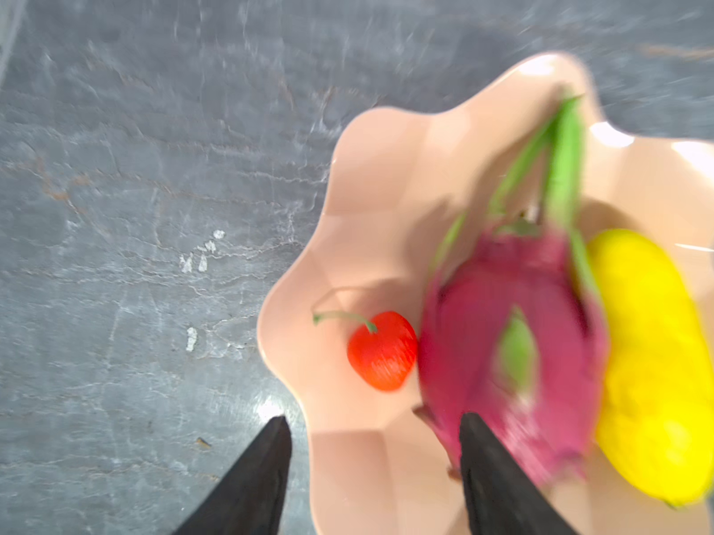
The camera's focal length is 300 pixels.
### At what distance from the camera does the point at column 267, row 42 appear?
Estimated at 20.1 cm.

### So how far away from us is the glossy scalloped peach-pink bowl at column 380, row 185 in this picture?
16.3 cm.

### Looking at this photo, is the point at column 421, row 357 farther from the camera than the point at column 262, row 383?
no

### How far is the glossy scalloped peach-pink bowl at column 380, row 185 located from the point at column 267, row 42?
The distance is about 13.0 cm.

